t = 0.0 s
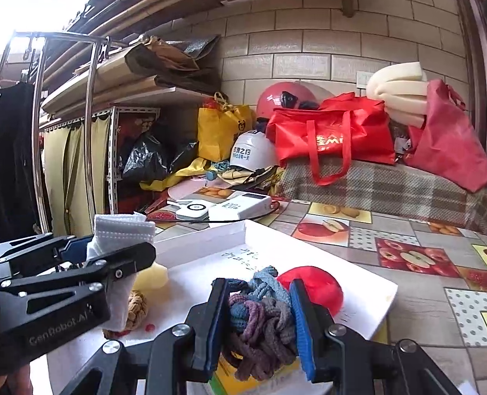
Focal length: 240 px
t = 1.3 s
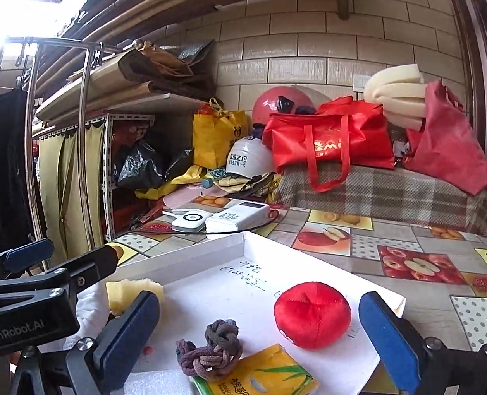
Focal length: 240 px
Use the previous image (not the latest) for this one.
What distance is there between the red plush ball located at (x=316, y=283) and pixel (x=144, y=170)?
Approximately 94.1 cm
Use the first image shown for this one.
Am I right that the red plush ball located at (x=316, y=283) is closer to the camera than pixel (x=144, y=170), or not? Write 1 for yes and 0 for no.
1
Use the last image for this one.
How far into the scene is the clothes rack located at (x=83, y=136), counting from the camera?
Approximately 71.4 cm
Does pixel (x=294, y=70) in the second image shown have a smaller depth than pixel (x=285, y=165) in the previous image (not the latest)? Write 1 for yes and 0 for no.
0
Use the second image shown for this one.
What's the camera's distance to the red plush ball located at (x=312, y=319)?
Approximately 16.8 cm
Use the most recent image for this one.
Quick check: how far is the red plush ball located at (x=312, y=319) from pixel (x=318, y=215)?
Approximately 42.2 cm
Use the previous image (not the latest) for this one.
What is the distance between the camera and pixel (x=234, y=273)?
Approximately 29.3 cm
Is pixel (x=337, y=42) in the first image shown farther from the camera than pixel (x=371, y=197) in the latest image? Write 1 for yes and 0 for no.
1
